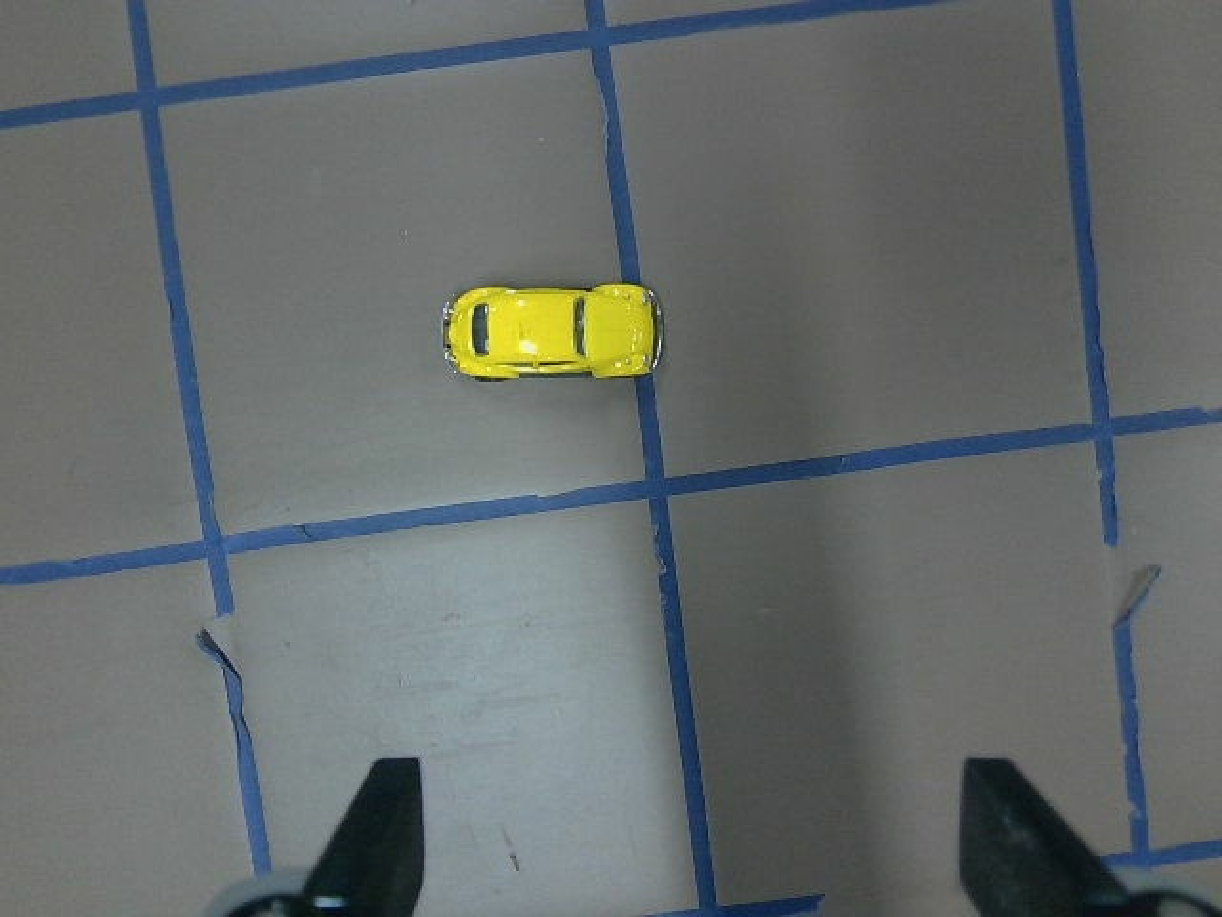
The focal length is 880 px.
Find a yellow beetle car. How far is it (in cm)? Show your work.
Position in the image: (503, 333)
Opposite edges: (443, 335), (661, 329)
Apparent span = sqrt((661 - 443)^2 + (335 - 329)^2) = 218 px
Actual span ≈ 11.4 cm
Depth = focal length * actual span / apparent span = 880 * 11.4 / 218 = 46.0 cm
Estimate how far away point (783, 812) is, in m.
0.487
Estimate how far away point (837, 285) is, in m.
0.472
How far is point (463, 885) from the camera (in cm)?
48.9
